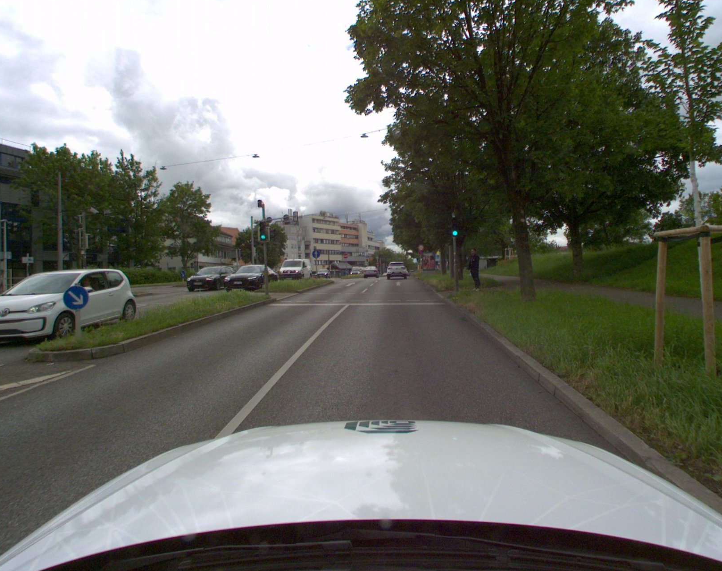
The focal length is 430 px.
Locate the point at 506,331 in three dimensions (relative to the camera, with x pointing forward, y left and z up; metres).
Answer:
(7.58, -2.56, -0.79)

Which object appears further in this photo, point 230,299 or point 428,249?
point 428,249

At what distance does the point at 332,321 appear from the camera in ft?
35.3

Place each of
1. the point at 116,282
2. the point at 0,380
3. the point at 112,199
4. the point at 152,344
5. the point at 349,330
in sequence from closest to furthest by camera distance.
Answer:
the point at 0,380, the point at 152,344, the point at 349,330, the point at 116,282, the point at 112,199

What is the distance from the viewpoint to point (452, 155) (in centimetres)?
1256

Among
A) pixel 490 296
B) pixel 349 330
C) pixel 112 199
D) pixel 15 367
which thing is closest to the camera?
pixel 15 367

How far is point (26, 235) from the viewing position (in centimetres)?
4313

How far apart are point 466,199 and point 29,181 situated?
3872 centimetres

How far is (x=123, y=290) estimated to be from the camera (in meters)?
11.4

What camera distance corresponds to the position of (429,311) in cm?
1235

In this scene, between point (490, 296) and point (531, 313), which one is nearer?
point (531, 313)

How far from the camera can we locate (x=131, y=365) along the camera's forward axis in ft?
22.0

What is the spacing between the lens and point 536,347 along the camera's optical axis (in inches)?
244

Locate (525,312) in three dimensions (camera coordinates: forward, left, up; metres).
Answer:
(9.03, -3.46, -0.55)

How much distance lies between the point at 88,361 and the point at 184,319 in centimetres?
312

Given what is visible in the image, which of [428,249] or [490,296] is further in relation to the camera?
[428,249]

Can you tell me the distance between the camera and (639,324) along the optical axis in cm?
571

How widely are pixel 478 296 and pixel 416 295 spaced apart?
188 inches

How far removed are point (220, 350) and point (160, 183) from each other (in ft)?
160

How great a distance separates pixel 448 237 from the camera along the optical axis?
74.9 feet

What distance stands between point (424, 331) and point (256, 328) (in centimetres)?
377

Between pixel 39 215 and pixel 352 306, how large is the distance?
43145 mm

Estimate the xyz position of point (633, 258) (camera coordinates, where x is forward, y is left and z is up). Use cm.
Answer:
(1900, -1226, 121)
